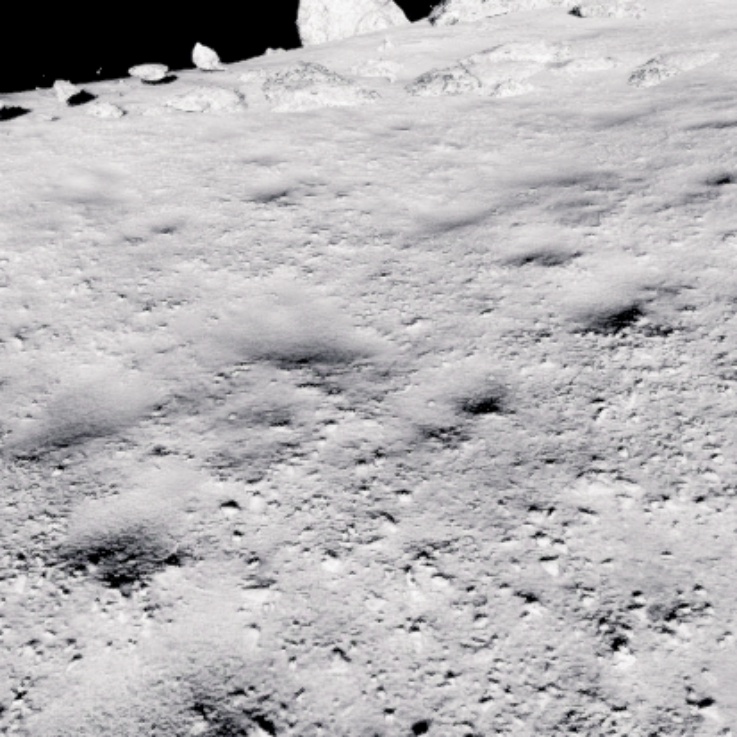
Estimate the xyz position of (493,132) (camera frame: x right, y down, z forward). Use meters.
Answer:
(1.79, -3.46, 8.20)

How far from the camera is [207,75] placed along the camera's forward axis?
11.4m

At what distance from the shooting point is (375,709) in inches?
93.9

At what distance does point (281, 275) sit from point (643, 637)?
4.04m

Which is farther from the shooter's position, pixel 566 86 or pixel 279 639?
pixel 566 86

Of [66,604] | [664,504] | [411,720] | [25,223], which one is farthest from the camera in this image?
[25,223]

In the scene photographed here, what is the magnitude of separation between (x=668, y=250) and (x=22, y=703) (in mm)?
5354

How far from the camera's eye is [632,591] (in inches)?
109

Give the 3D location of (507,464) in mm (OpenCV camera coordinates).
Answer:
(746, 506, 3382)

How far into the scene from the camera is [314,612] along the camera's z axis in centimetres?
269

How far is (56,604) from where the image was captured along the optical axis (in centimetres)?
274

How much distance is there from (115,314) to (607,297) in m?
4.12

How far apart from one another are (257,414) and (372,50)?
37.3 feet

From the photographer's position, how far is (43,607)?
2725mm

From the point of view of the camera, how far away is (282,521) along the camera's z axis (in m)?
3.10

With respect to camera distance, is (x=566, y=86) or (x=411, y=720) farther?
(x=566, y=86)

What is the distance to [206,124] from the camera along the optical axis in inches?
337

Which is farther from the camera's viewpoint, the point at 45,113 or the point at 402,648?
the point at 45,113

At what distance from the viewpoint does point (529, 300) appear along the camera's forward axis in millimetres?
4746

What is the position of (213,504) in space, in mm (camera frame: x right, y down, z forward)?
(-875, 733, 3204)

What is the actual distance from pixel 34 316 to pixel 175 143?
4.35m

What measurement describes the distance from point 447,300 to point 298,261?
167cm

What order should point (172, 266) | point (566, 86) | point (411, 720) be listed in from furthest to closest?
point (566, 86) → point (172, 266) → point (411, 720)
